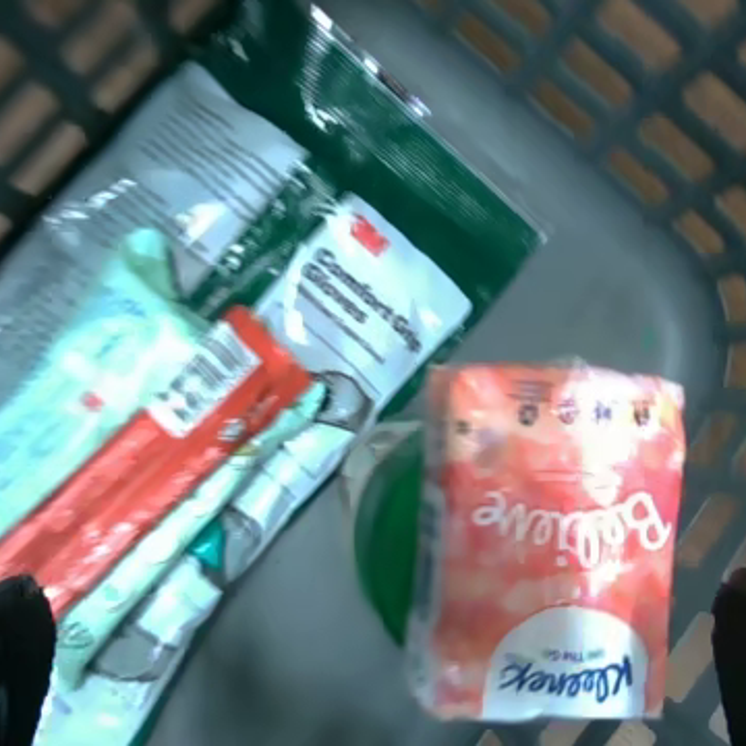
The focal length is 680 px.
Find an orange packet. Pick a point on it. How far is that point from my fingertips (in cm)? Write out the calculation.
Where the fingertips would meet: at (378, 612), depth ≈ 9.5 cm
Orange packet: at (552, 527), depth ≈ 13.8 cm
Ahead = object depth - fingertip depth = 13.8 - 9.5 = 4.3 cm
Right of the fingertips ≈ 3.5 cm
Down from the fingertips ≈ -0.2 cm
Total distance = sqrt(ahead^2 + right^2 + down^2) = sqrt(4.3^2 + 3.5^2 + (-0.2)^2) = 5.5 cm
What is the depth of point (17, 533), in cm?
18.7
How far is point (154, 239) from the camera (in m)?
0.21
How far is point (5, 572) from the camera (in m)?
0.19
